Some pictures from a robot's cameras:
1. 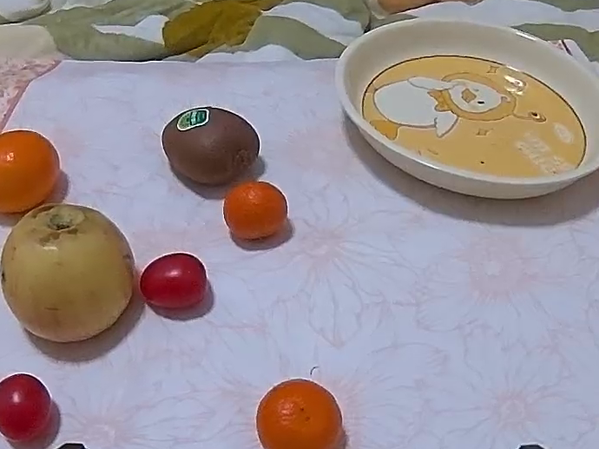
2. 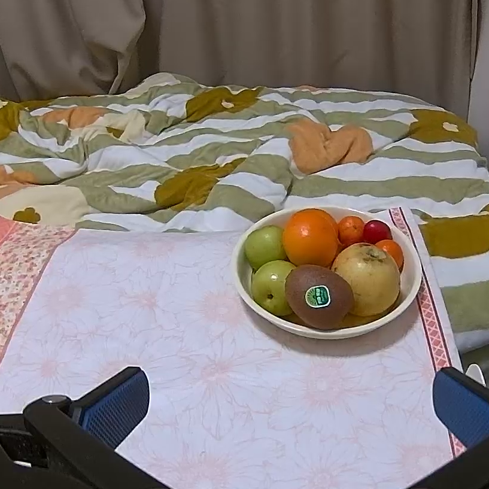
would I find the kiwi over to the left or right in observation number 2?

Right.

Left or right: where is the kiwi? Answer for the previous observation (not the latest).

Left.

